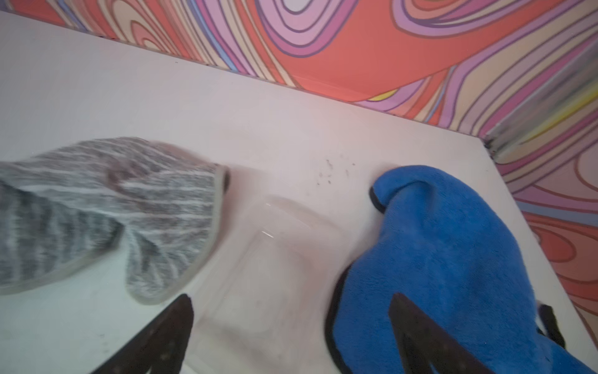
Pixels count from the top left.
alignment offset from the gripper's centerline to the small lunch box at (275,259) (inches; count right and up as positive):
[-0.6, -2.8]
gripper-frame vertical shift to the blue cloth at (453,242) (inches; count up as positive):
-2.1
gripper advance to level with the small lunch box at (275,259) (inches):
3.9
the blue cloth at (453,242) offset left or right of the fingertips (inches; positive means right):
+6.6
